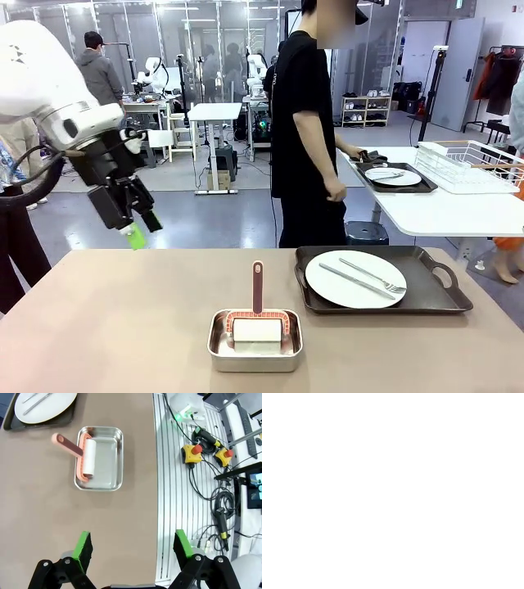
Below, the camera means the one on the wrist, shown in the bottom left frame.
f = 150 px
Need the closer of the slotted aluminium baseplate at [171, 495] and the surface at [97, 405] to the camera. surface at [97, 405]
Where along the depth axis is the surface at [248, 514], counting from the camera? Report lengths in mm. 676
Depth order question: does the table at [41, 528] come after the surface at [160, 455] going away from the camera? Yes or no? No
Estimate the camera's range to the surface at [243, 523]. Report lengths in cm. 66.3
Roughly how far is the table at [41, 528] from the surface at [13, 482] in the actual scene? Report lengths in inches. 7.0
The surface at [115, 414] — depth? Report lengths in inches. 18.1
